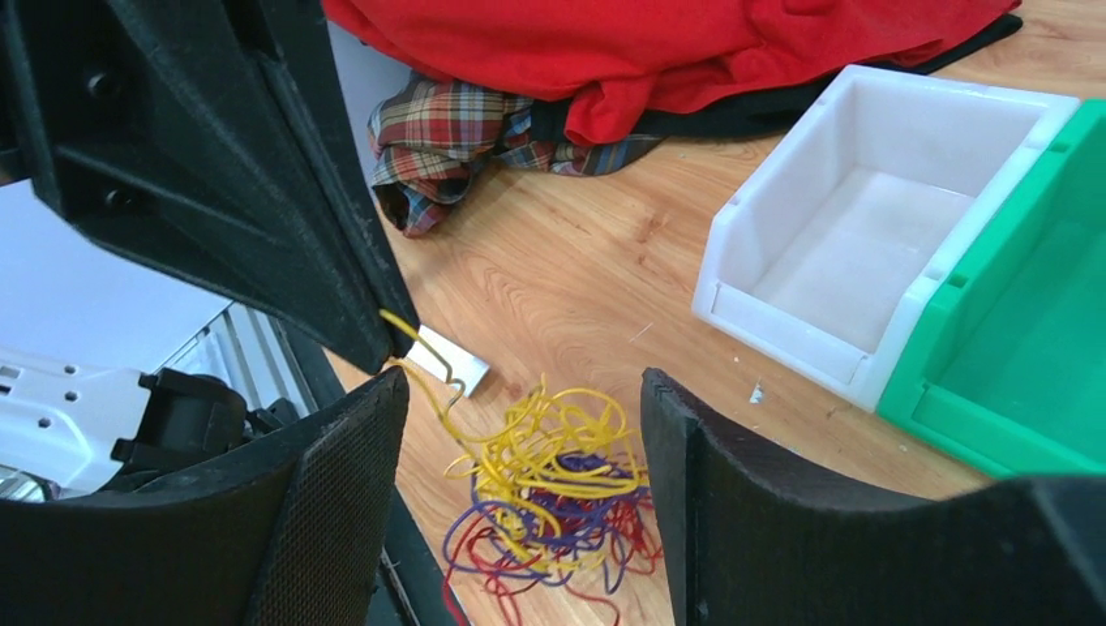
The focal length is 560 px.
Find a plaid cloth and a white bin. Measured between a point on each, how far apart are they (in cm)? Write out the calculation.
Plaid cloth: pixel (448, 127), depth ≈ 50.6 cm
White bin: pixel (854, 218), depth ≈ 38.1 cm
Offset in the image plane ≈ 31.7 cm
Depth offset = 50.6 - 38.1 = 12.5 cm
Distance = sqrt(offset in the image plane^2 + depth offset^2) = sqrt(31.7^2 + 12.5^2) = 34.1 cm
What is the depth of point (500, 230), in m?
0.534
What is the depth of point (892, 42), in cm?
40.8
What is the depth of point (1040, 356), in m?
0.292
